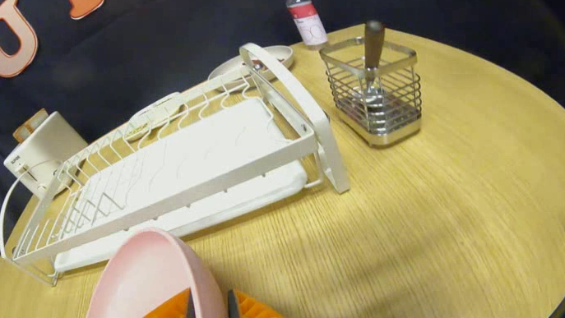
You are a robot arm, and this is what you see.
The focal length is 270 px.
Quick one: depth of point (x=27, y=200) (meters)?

Depth: 0.642 meters.

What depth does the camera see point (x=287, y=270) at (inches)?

It's roughly 8.2 inches from the lens.

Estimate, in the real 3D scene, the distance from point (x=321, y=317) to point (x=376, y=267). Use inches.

Around 2.4 inches, point to point.

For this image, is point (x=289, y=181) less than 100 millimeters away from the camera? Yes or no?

No

